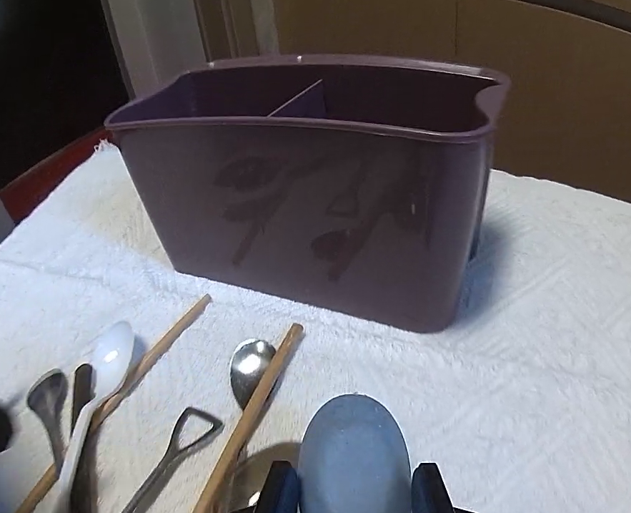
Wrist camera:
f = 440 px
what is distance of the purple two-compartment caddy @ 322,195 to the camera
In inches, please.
About 7.0 inches.

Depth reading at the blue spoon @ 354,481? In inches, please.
About 4.2 inches.

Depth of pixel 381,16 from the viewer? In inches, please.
About 29.5 inches.

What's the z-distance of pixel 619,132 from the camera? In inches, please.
About 20.0 inches.

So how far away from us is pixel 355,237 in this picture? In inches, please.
About 7.3 inches.

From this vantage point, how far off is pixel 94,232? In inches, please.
About 13.0 inches.

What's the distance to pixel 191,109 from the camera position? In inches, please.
About 10.3 inches.

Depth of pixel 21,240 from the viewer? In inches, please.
About 14.0 inches.

